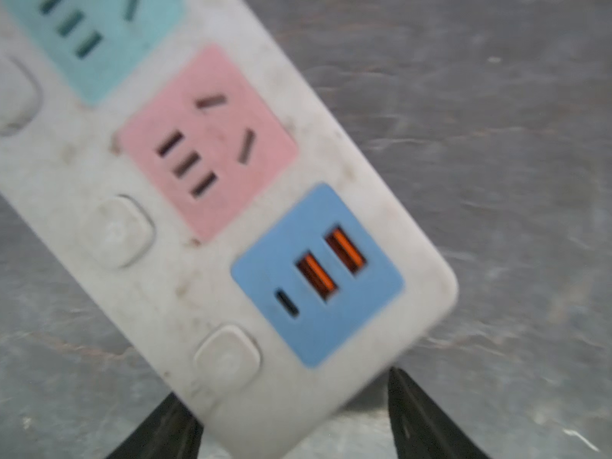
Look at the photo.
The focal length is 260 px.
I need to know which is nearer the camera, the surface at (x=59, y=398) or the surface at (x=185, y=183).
The surface at (x=185, y=183) is nearer the lens.
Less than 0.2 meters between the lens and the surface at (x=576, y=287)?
yes
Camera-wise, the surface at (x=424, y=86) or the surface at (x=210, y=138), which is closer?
Should be the surface at (x=210, y=138).
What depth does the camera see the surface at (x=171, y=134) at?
0.065 meters, roughly.
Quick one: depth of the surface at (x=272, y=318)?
0.067 meters.
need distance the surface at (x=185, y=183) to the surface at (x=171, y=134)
0.012 meters or so.
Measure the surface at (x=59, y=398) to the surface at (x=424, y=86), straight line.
Just about 0.177 meters.
